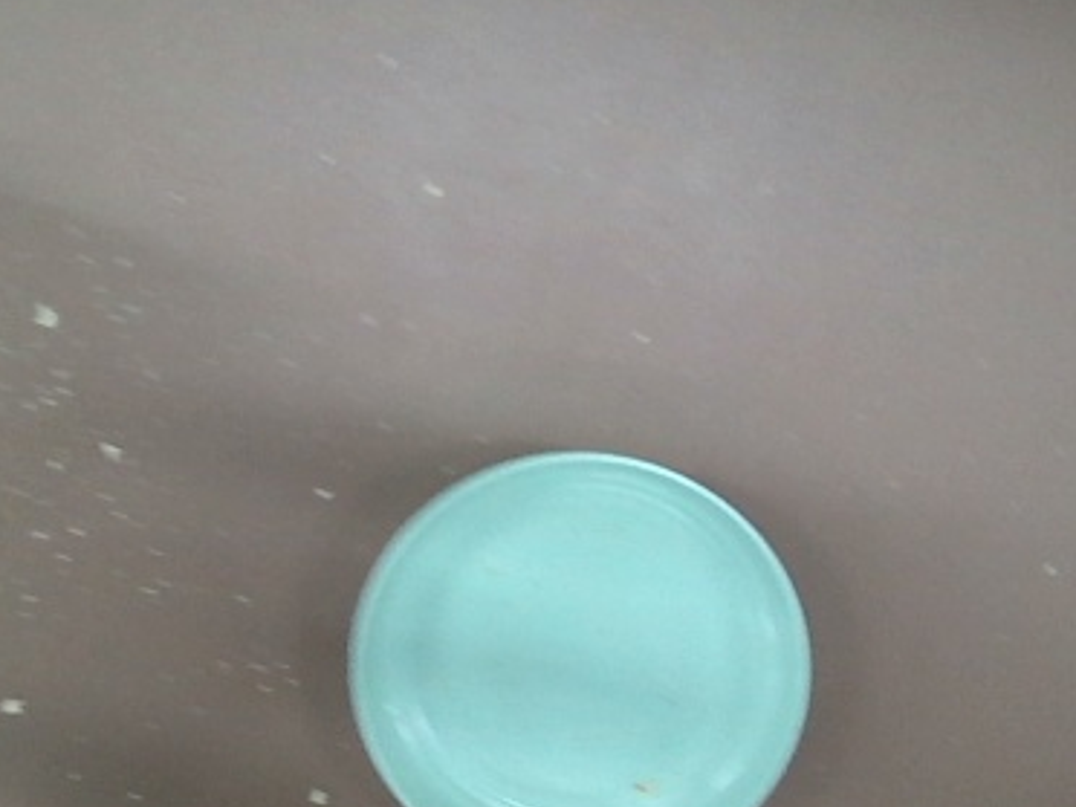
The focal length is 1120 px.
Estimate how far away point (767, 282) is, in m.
0.480
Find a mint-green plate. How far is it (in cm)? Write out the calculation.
Position in the image: (585, 660)
Edges: (351, 669), (808, 669)
Apparent size = 808 − 351 = 457 px
Actual size ≈ 20.0 cm
Depth = focal length × actual size ÷ apparent size = 1120 × 20.0 ÷ 457 = 49.0 cm
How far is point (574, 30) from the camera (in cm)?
46.5
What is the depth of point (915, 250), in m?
0.475
